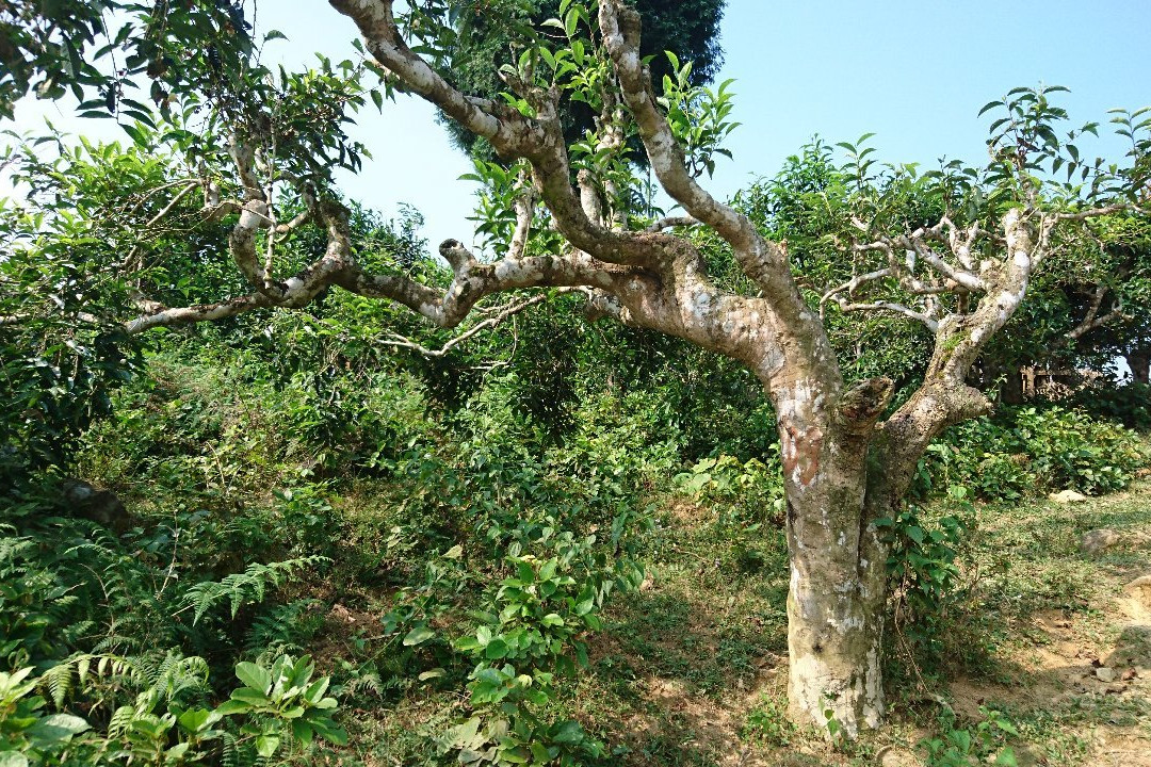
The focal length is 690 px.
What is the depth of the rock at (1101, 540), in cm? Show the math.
Edges: (1079, 541), (1118, 541)
Real size ≈ 34.5 cm
Size in pixels = 1118 − 1079 = 39 px
Distance = focal length × real size / size in pixels = 690 × 34.5 / 39 = 610.4 cm
